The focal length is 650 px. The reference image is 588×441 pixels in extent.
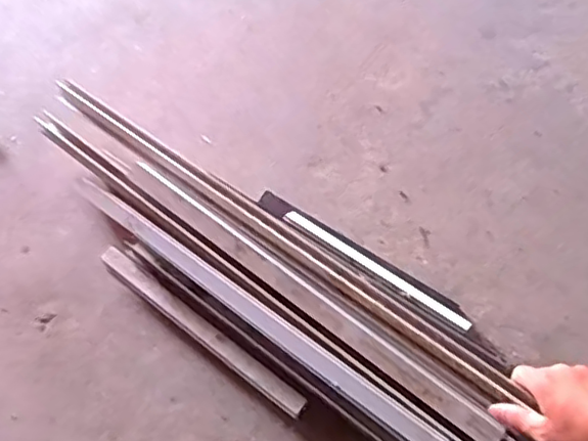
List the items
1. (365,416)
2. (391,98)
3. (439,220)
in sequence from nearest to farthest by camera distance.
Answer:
1. (365,416)
2. (439,220)
3. (391,98)

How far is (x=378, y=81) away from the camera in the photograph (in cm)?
101.6

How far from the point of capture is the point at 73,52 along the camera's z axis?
1.069 m

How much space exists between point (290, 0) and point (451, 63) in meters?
0.298

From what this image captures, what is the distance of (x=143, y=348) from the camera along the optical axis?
0.814 m

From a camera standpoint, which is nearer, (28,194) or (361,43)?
(28,194)

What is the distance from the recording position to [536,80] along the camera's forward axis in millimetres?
1015

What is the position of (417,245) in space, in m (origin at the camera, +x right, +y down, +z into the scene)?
(0.169, 0.033, 0.880)

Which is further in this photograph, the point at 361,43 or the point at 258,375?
the point at 361,43

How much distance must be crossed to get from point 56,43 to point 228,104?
1.074 feet

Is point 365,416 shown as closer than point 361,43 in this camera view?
Yes

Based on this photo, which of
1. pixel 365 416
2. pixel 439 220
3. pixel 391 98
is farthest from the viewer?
pixel 391 98

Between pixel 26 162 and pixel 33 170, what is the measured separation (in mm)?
19

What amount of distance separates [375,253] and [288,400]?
0.750 feet

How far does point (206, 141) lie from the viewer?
96.4 cm

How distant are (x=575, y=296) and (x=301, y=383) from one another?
0.380 m

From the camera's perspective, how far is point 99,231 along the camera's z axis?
89.7 cm

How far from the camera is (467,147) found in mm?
953

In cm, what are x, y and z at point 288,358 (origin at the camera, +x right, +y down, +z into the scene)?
(-0.6, 16.0, 75.3)

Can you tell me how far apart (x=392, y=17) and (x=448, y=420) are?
674mm

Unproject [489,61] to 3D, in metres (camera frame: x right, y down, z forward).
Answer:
(0.313, -0.254, 1.035)

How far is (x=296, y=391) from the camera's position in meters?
0.758

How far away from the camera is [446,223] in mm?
895
